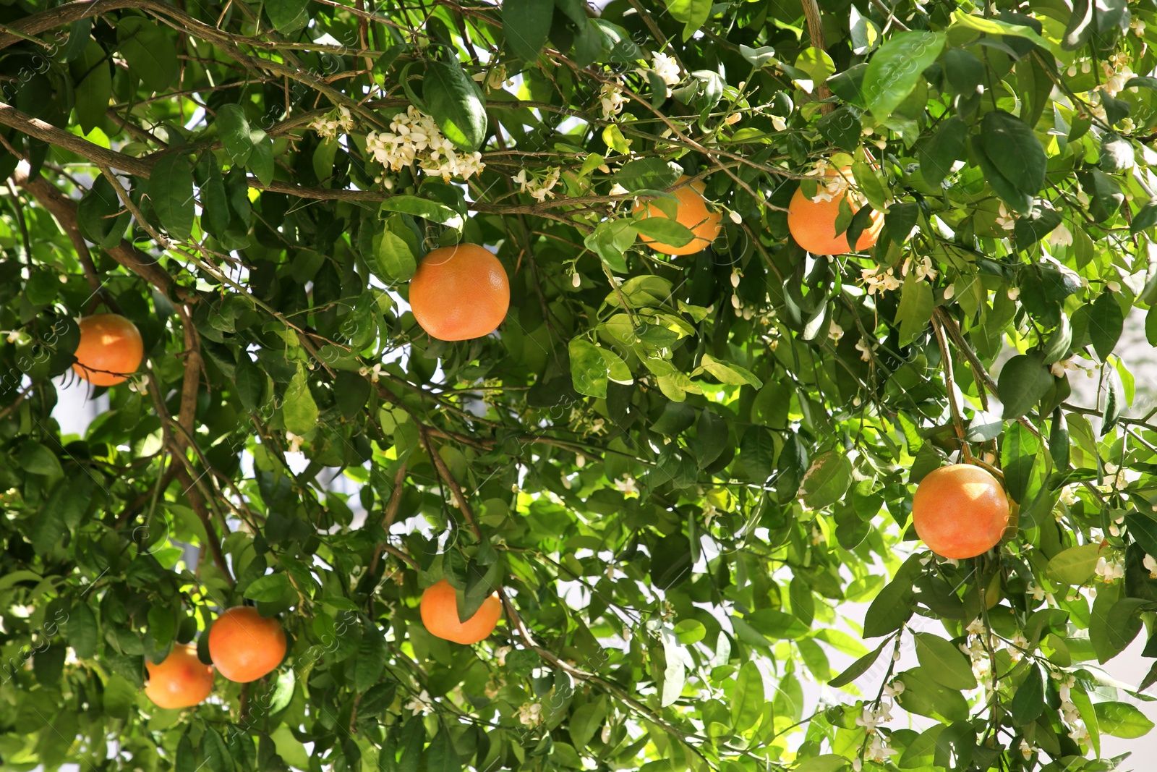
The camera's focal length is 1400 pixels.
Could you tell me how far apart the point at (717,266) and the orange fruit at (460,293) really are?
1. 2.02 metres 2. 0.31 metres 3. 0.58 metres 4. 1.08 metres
2
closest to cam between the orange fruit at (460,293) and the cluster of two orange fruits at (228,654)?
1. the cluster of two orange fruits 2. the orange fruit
2
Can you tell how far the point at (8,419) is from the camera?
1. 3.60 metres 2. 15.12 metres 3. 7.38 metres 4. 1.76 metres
4
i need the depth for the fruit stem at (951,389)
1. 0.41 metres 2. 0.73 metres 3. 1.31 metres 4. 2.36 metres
3
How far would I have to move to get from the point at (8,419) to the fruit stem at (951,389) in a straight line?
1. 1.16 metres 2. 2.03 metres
1
